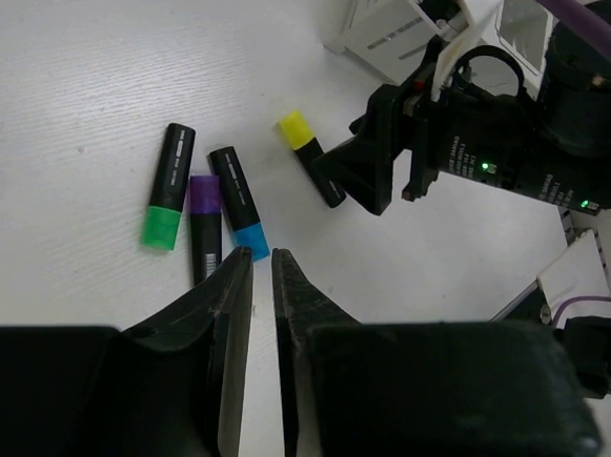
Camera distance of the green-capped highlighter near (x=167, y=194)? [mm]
Roughly 328 millimeters
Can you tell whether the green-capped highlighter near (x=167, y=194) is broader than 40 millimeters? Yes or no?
No
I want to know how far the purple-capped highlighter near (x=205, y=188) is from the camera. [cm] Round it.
Roughly 34 centimeters
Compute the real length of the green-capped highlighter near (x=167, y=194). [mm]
Roughly 101 millimeters
